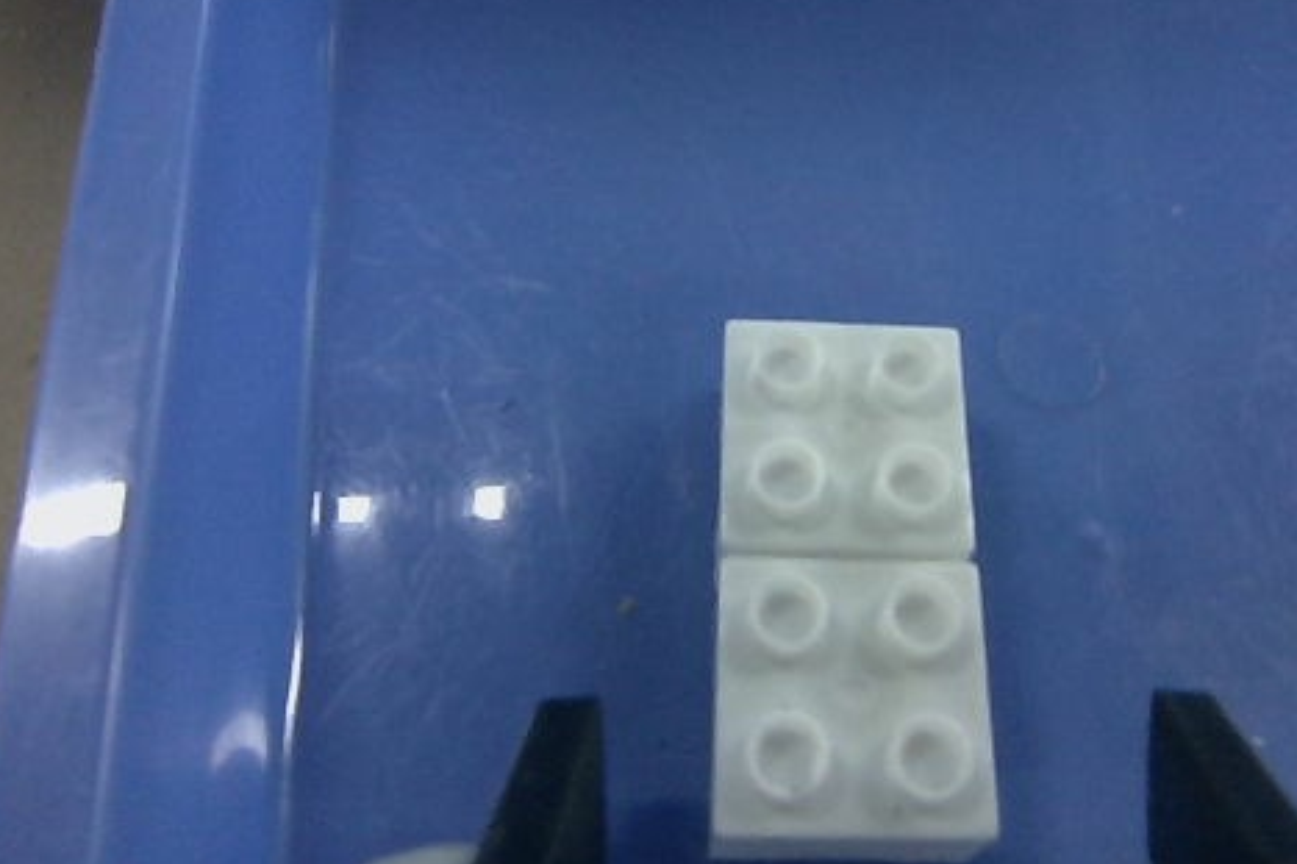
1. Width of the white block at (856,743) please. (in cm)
3.2
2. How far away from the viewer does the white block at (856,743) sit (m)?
0.148
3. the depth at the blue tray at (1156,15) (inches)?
9.3
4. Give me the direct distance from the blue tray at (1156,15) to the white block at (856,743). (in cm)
14.8
